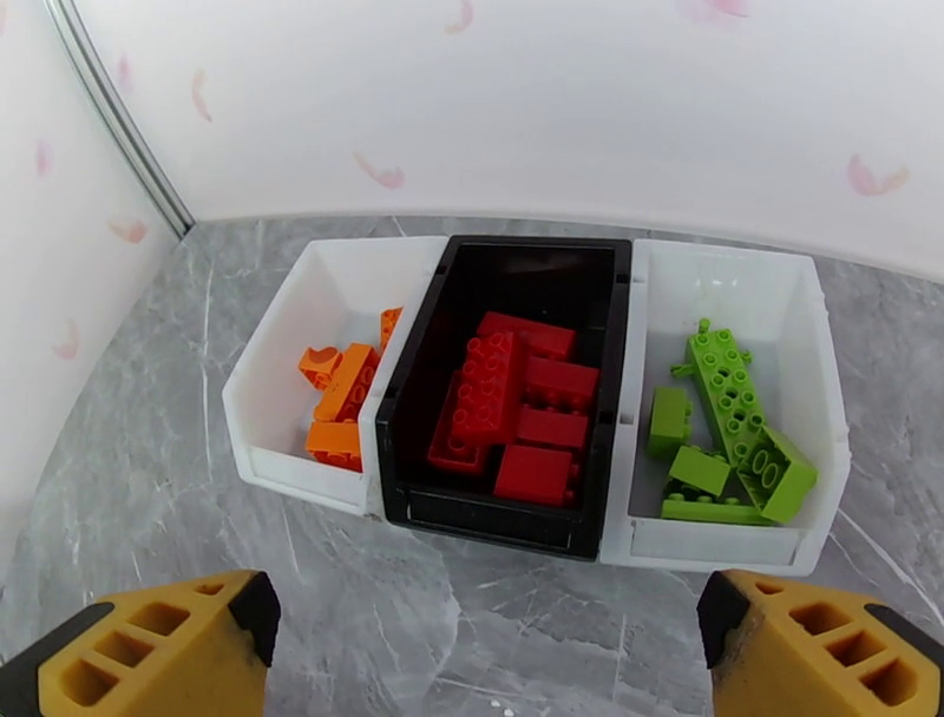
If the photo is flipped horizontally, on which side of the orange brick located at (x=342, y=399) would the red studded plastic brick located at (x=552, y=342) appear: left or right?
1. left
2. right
1
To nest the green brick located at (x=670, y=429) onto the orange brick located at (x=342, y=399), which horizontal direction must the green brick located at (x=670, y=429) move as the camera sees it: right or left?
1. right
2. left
2
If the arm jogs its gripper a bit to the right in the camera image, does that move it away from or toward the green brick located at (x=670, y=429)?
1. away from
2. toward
2
